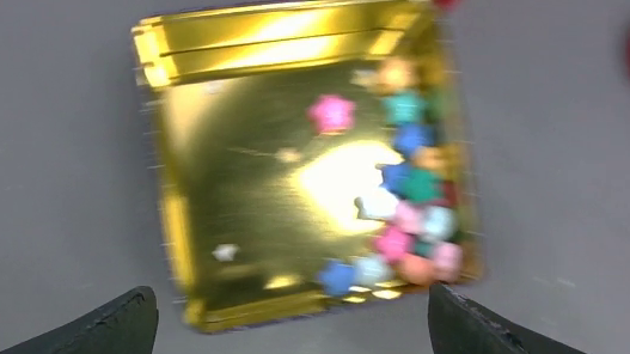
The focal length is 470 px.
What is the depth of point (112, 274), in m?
0.287
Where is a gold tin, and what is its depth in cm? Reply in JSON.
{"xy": [231, 78], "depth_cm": 29.0}
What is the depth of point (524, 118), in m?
0.325
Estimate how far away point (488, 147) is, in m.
0.321
